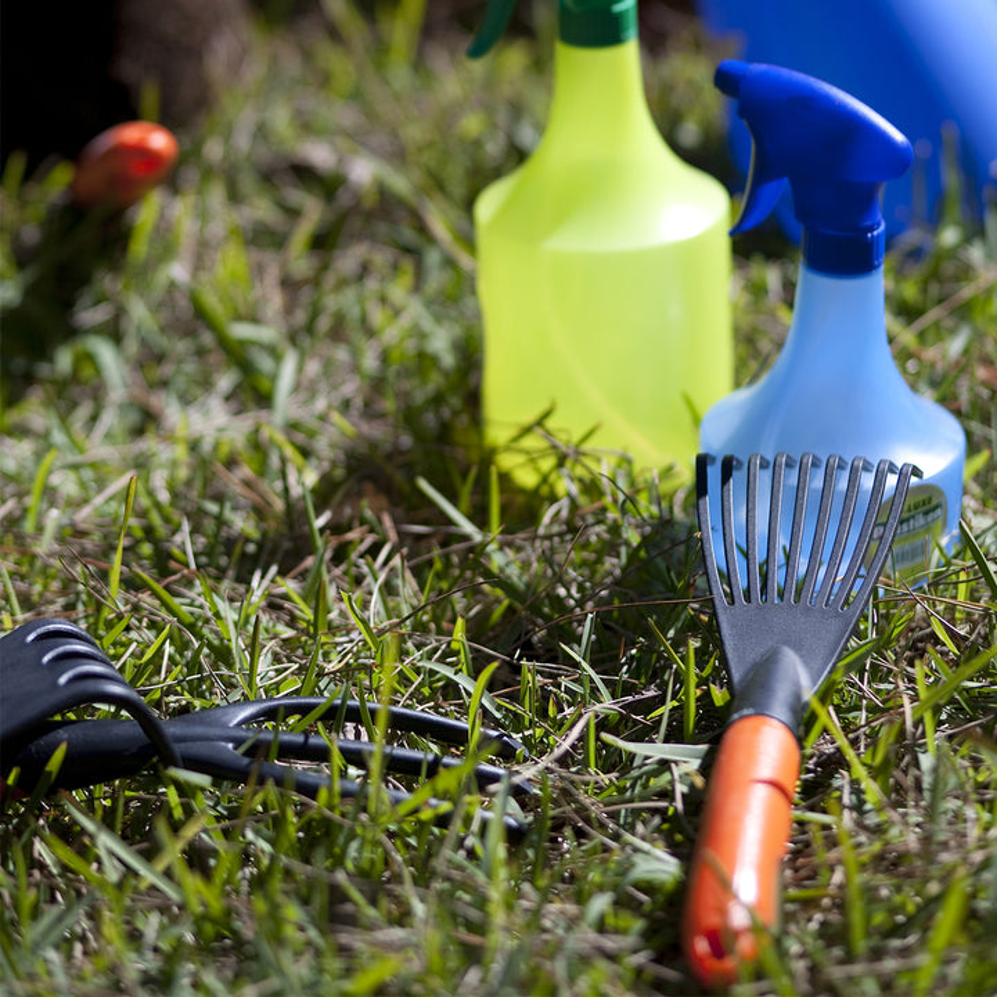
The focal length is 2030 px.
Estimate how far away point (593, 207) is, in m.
0.972
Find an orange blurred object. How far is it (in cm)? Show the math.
Location: (123, 164)
Endpoints: (72, 195), (172, 135)
Size in pixels = sqrt((172 - 72)^2 + (195 - 135)^2) = 117 px
Real size ≈ 6.7 cm
Depth = focal length * real size / size in pixels = 2030 * 6.7 / 117 = 116.2 cm
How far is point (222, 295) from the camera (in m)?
1.206
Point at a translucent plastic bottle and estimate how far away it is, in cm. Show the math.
Location: (837, 306)
Endpoints: (787, 69), (895, 572)
Size in pixels = sqrt((895 - 787)^2 + (572 - 69)^2) = 514 px
Real size ≈ 22.1 cm
Depth = focal length * real size / size in pixels = 2030 * 22.1 / 514 = 87.3 cm
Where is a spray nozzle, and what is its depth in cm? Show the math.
Location: (817, 162)
Endpoints: (734, 60), (878, 265)
Size in pixels = sqrt((878 - 734)^2 + (265 - 60)^2) = 251 px
Real size ≈ 10.3 cm
Depth = focal length * real size / size in pixels = 2030 * 10.3 / 251 = 83.3 cm
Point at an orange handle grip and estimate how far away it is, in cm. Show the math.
Location: (741, 848)
Endpoints: (713, 983), (766, 717)
Size in pixels = sqrt((766 - 713)^2 + (983 - 717)^2) = 271 px
Real size ≈ 9.5 cm
Depth = focal length * real size / size in pixels = 2030 * 9.5 / 271 = 71.2 cm
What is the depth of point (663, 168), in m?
0.982
